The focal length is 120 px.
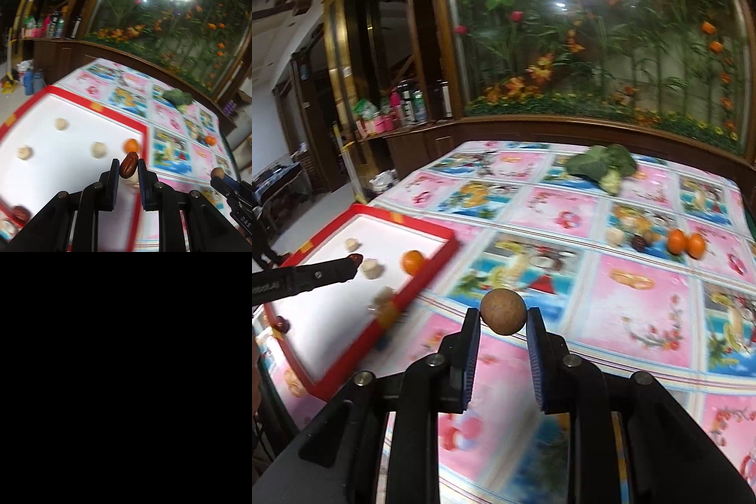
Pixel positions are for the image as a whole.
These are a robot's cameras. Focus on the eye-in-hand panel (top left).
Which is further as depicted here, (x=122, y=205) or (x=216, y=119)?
(x=216, y=119)

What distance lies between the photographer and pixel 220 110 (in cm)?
112.3

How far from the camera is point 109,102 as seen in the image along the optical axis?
1.032 ft

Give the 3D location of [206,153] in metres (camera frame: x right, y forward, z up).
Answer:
(0.267, 0.323, -0.089)

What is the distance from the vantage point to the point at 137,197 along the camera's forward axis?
0.506ft

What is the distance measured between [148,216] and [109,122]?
0.647 ft

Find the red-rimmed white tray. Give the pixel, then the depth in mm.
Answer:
(98,108), 246 mm

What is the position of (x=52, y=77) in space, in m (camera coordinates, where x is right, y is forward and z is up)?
(-0.855, 1.131, 0.576)

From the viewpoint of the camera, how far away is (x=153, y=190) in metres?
0.071

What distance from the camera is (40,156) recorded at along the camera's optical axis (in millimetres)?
143

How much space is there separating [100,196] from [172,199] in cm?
4.6

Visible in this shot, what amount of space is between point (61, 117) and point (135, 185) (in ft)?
0.593

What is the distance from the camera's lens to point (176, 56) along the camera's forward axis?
1.041m

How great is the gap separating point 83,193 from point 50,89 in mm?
255

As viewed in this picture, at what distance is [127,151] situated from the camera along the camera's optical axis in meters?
0.208

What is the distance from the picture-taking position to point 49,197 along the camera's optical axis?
111mm

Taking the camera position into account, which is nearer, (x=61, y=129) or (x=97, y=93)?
(x=61, y=129)

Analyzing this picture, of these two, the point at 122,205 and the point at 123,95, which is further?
the point at 123,95

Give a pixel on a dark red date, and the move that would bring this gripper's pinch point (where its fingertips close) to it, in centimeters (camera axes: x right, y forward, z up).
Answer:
(128, 164), offset (0.1, -1.8, 0.4)
